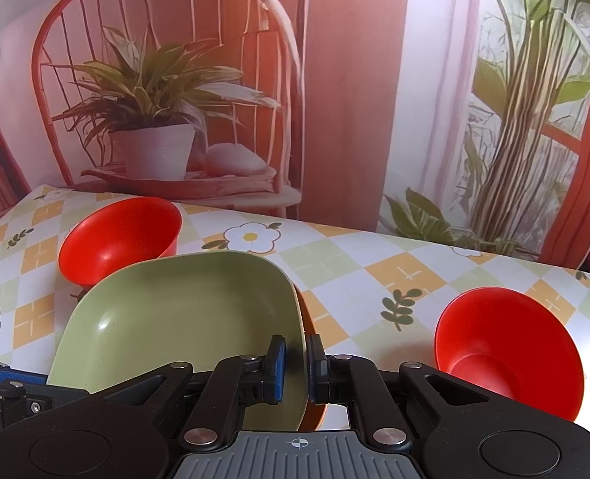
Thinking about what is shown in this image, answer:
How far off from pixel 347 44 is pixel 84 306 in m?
0.357

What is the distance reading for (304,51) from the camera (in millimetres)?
327

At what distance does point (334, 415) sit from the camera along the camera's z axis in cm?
16.5

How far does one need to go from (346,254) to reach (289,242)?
0.187ft

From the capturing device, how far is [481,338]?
0.204 m

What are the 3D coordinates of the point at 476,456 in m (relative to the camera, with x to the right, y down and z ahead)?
(0.034, 0.039, 0.042)

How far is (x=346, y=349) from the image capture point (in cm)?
22.2

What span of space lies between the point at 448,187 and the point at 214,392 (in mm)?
428

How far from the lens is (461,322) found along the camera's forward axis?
196 millimetres

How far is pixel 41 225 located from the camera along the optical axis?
354mm

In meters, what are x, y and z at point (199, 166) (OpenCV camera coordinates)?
(-0.140, -0.108, 0.449)

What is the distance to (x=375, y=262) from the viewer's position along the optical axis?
0.297 metres

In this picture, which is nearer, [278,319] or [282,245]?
[278,319]

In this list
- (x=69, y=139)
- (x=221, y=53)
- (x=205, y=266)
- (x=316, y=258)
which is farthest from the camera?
(x=69, y=139)

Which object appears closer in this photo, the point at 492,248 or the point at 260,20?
the point at 260,20

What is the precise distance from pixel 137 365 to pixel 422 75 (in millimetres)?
400

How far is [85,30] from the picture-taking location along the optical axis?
0.952ft

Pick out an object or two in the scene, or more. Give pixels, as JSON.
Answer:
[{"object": "orange plate", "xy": [314, 416]}]
